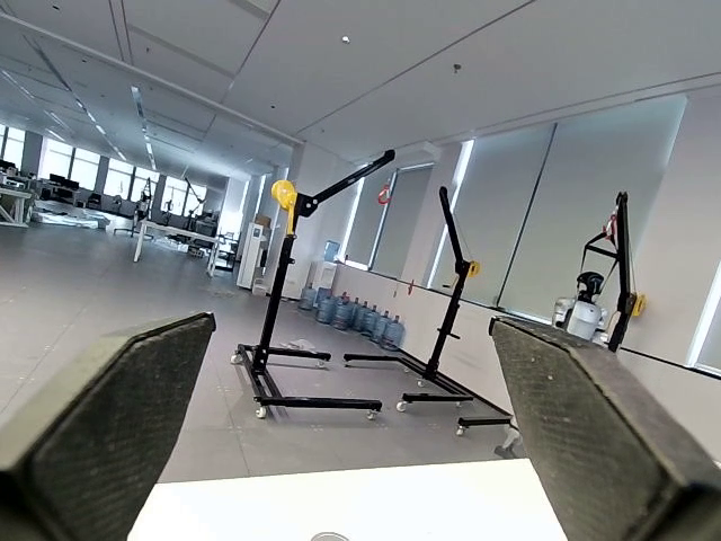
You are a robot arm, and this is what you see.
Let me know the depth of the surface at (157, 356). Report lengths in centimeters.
7.3 centimeters

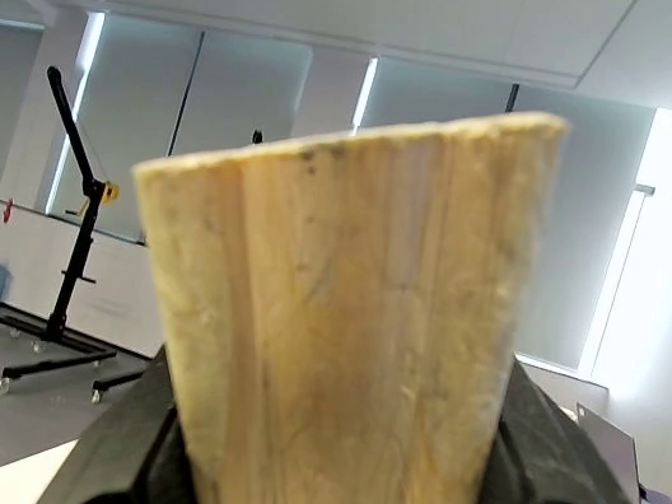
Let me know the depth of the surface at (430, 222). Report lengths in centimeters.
5.3 centimeters

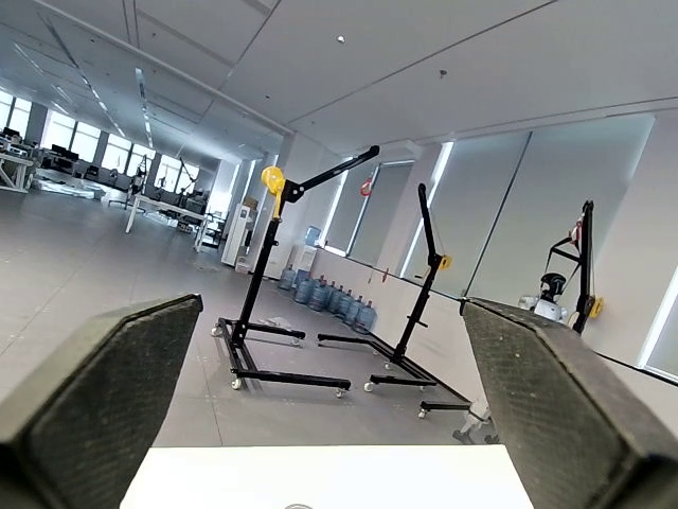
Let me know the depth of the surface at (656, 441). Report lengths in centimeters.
4.8 centimeters

